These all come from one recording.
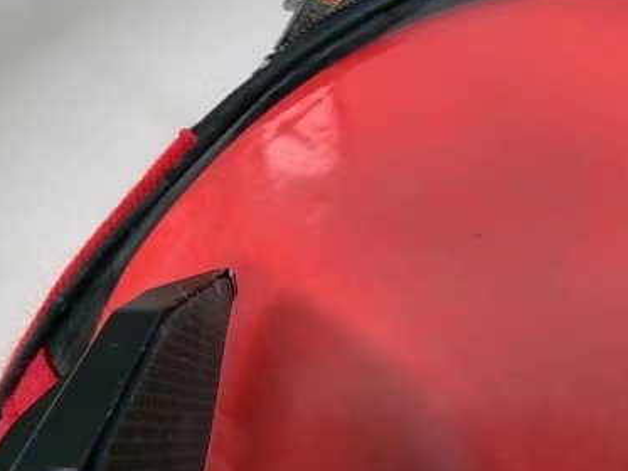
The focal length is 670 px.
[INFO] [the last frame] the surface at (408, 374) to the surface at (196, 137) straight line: 64 millimetres
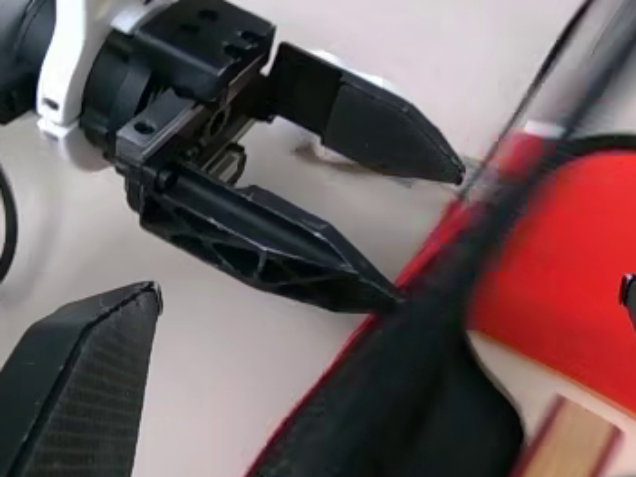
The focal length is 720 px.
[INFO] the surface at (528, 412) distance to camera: 264 millimetres
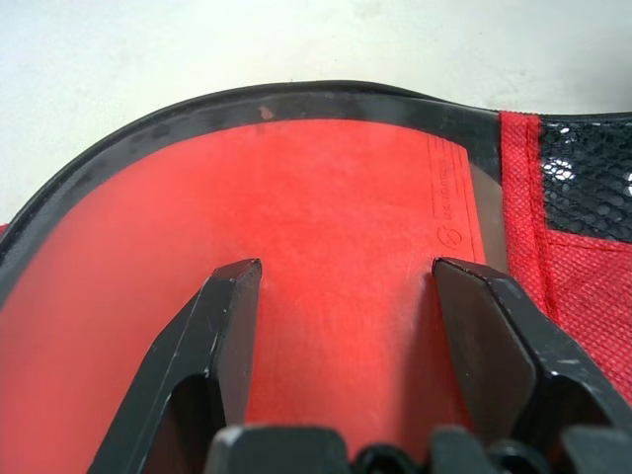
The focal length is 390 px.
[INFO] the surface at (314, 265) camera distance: 112 millimetres
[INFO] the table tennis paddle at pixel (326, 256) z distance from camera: 114 millimetres
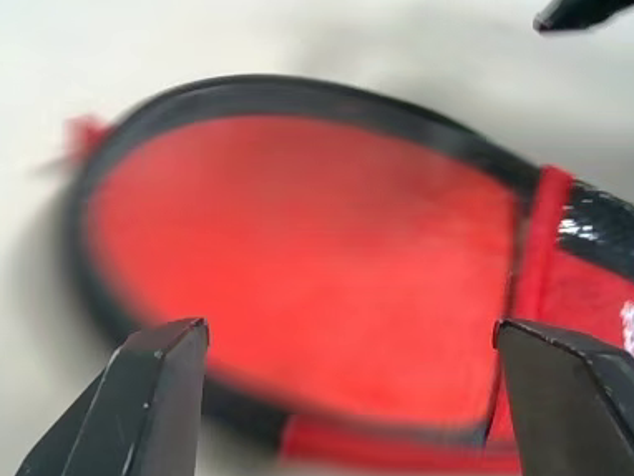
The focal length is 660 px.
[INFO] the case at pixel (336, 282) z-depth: 215 millimetres
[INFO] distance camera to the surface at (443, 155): 263 millimetres
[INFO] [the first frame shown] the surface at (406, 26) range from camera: 138 millimetres
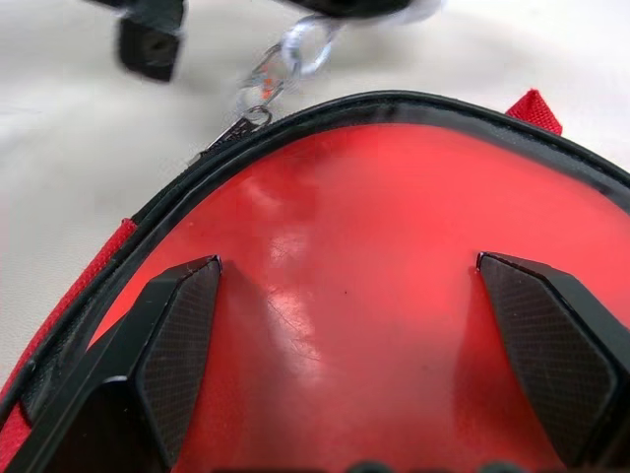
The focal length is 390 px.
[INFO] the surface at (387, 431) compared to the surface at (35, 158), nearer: the surface at (387, 431)
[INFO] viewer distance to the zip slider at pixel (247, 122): 147 millimetres
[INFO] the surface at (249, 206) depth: 113 millimetres
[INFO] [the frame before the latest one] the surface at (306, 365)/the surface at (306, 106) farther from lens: the surface at (306, 106)
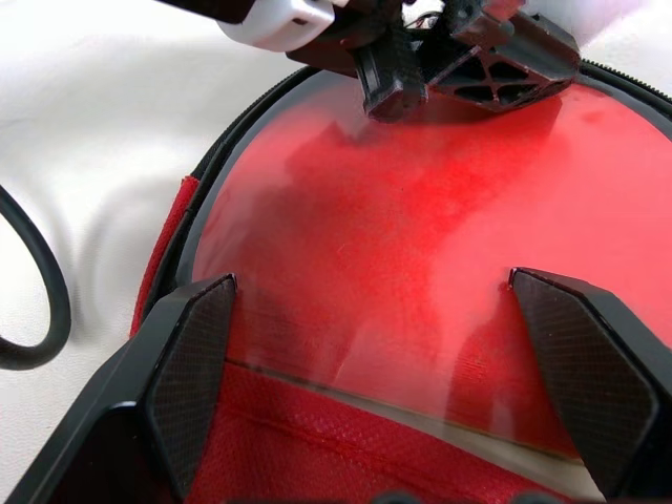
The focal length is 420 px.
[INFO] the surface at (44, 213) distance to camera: 149 millimetres
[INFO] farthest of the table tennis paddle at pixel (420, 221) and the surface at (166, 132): the surface at (166, 132)
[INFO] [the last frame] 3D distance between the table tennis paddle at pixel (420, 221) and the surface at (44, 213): 133 millimetres
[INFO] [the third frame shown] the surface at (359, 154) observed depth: 134 millimetres
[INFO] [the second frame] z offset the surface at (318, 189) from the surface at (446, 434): 77 millimetres
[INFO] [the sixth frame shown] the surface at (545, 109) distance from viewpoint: 128 millimetres
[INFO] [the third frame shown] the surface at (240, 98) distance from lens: 153 millimetres
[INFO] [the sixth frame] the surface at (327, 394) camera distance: 91 millimetres
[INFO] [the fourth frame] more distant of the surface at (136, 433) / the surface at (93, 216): the surface at (93, 216)
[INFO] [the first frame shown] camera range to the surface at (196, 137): 133 millimetres
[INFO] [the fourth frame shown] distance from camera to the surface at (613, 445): 68 millimetres
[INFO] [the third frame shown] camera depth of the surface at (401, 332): 100 millimetres
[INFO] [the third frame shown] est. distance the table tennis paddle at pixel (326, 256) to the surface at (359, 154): 41 millimetres
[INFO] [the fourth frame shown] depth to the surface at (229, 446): 160 millimetres
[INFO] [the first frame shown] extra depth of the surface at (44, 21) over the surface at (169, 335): 126 millimetres
